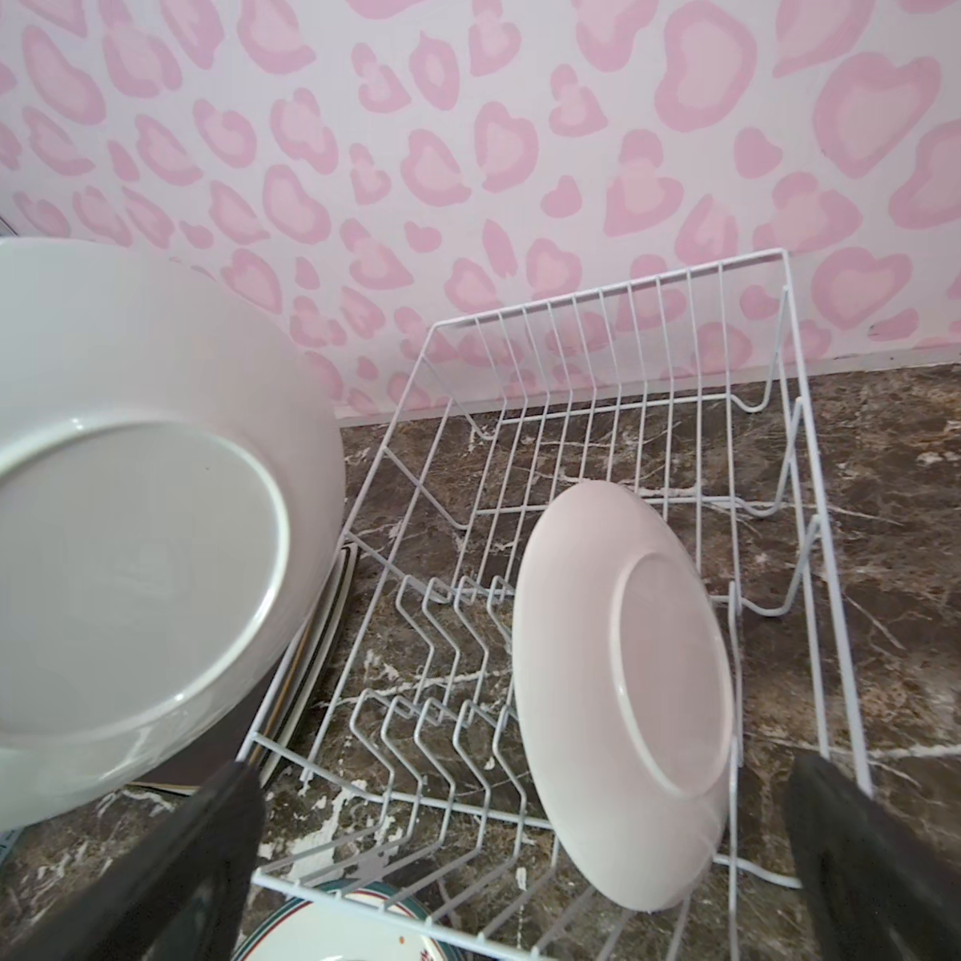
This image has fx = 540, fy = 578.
Input: If the larger round plate seen at (52, 465) gets towed away from the middle of the image, which side goes last, right or left?
Output: right
Input: For the part of the smaller plate seen at (313, 932) to be deleted by the crop, which half of the frame should be trimmed off, right or left?
Output: left
Input: Which side of centre would the smaller plate seen at (313, 932) appear on in a copy of this photo wrongly mirrored left-to-right twice, right or left?
Output: left
